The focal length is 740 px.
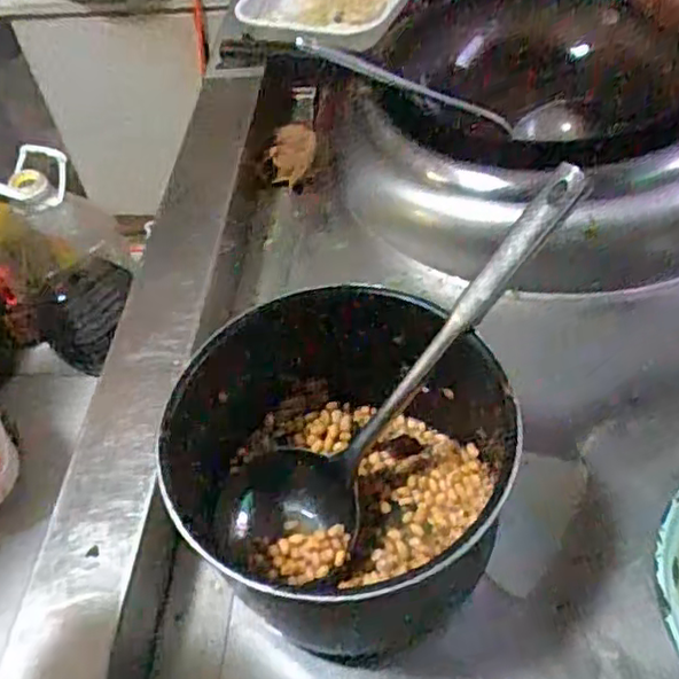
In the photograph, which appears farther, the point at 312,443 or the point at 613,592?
the point at 312,443

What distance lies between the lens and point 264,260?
879 mm

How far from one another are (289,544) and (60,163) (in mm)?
1103

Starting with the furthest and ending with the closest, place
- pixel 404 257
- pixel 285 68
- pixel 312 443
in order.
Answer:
pixel 285 68, pixel 404 257, pixel 312 443

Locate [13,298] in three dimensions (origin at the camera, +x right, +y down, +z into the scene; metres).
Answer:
(-0.695, -0.087, 1.587)

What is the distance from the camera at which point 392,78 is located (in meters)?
0.82

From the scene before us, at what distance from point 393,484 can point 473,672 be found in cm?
15.0

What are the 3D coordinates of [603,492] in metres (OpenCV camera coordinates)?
(0.215, 0.124, 0.602)

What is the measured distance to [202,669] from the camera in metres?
0.56

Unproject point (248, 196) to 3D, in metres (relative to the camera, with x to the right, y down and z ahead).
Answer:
(-0.120, -0.188, 0.975)

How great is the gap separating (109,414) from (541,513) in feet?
1.20

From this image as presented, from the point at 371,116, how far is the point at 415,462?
443mm

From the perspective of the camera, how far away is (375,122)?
0.87 meters

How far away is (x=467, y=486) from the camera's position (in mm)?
586

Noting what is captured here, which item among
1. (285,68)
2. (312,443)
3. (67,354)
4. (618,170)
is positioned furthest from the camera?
(67,354)

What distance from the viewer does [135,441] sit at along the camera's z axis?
0.62 meters

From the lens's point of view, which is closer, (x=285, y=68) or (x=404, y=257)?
(x=404, y=257)

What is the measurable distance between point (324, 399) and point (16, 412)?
1.29 meters

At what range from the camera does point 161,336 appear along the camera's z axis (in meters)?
0.69

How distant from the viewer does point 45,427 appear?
168.4 cm

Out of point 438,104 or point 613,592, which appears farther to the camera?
point 438,104

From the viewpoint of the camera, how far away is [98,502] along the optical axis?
1.918 feet

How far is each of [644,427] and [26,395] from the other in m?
1.43
